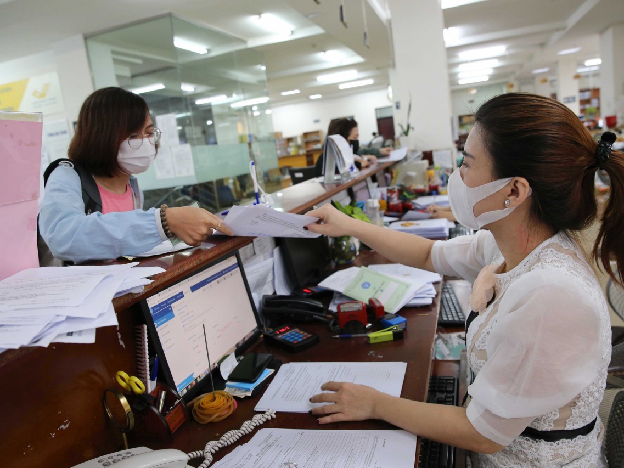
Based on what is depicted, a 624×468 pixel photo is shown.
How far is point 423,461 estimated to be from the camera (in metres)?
1.04

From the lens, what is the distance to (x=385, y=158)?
4.51m

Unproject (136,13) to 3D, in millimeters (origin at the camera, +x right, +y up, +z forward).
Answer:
(-1977, 2485, 5051)

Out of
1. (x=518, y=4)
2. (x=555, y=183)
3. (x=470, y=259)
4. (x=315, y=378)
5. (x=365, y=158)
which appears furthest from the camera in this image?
(x=518, y=4)

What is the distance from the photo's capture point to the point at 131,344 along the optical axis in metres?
1.05

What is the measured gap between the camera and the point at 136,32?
5369 millimetres

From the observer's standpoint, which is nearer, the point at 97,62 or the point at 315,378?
the point at 315,378

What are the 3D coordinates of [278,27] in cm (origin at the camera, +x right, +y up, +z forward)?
(-52, 320, 690)

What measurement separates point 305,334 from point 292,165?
634 inches

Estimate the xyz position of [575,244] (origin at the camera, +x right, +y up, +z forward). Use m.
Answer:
(0.60, -0.02, 1.01)

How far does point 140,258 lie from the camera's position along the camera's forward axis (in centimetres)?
113

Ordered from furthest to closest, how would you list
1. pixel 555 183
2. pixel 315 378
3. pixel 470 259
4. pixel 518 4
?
pixel 518 4, pixel 470 259, pixel 315 378, pixel 555 183

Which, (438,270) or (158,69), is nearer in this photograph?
(438,270)

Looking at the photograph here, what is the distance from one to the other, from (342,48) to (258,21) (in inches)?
118

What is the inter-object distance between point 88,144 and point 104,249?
0.79 meters

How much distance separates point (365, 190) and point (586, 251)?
2.36m

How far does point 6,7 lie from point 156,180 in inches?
85.0

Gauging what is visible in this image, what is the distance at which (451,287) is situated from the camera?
2036 millimetres

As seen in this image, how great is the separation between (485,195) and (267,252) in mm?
911

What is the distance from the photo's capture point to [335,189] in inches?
86.9

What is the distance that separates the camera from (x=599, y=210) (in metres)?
1.00

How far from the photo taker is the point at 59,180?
1446mm

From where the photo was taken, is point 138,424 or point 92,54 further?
point 92,54
